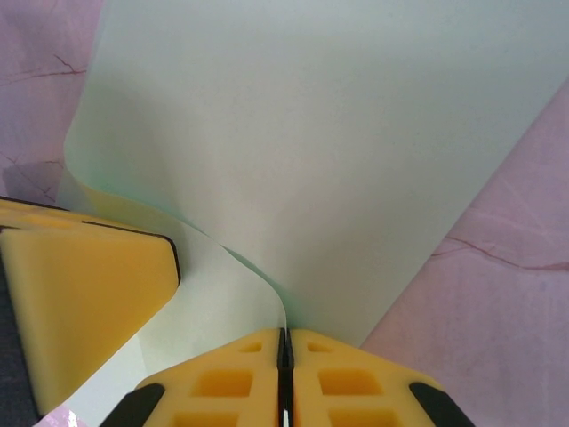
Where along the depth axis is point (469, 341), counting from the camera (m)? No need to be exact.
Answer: It's 0.08 metres away.
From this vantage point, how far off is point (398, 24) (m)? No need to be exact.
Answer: Roughly 0.07 metres.
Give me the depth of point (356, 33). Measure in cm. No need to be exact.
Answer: Estimated at 7 centimetres.
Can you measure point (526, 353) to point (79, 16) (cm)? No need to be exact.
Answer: Around 13 centimetres, point to point.
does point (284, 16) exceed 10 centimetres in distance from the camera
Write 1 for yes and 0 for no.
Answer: 0
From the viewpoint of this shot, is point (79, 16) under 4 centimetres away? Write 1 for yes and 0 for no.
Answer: 0
